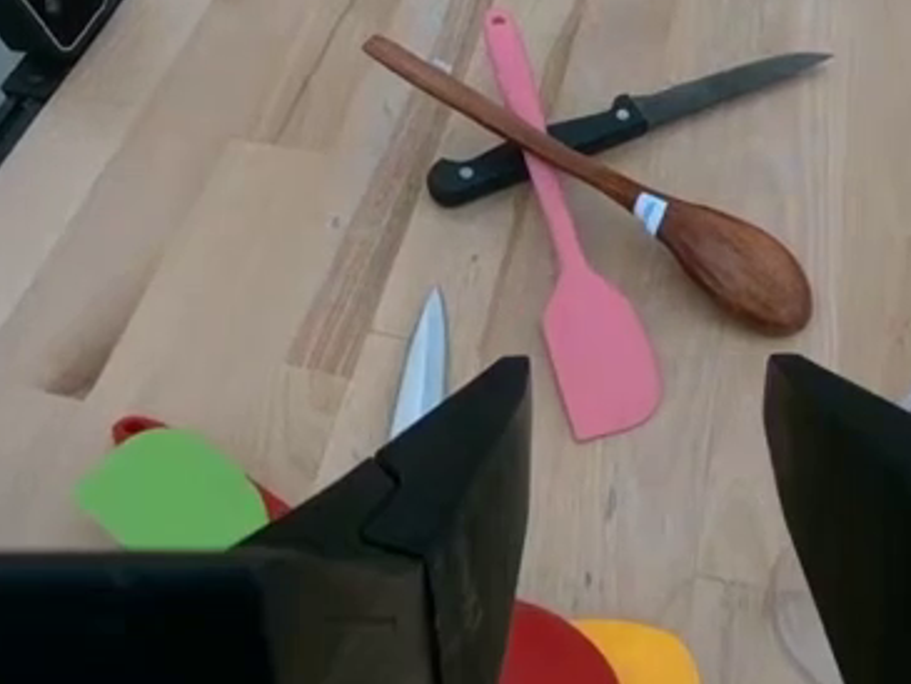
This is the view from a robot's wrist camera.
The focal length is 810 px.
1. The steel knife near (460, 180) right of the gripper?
No.
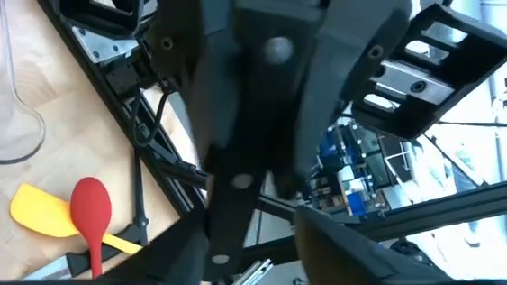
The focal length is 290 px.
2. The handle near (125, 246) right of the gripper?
No.
